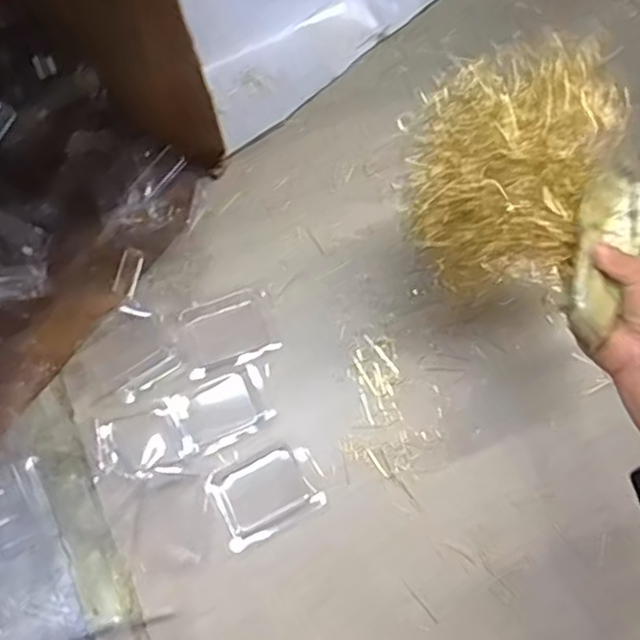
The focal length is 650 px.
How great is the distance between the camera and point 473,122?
419 mm

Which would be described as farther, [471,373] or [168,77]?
[471,373]

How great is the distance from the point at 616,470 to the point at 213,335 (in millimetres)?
387

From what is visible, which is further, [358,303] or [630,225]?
[358,303]

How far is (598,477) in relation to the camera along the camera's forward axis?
1.908ft

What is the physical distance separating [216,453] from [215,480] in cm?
2.4

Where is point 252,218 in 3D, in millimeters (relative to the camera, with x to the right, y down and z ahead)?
(-68, -102, 654)

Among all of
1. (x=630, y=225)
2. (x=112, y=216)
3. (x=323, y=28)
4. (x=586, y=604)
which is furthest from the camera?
(x=323, y=28)

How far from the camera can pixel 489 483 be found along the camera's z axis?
0.579 meters

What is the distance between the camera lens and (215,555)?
56.4 centimetres

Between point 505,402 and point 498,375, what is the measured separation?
0.025 m

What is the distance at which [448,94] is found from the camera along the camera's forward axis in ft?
1.422

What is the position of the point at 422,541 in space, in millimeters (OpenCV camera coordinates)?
(90, 194, 569)

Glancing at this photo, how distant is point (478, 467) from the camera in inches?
22.97

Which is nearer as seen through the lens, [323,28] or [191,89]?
[191,89]

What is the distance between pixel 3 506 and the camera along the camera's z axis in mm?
569

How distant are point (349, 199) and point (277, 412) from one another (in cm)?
22.9

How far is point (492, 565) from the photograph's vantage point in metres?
0.560

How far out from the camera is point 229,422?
0.590 m

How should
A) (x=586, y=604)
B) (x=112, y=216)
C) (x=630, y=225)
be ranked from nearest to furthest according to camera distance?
(x=630, y=225) → (x=586, y=604) → (x=112, y=216)

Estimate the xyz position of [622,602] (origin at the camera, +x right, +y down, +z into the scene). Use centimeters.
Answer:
(25.2, 23.5, 54.1)

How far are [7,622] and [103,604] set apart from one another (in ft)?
0.254

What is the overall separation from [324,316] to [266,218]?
11.9 cm
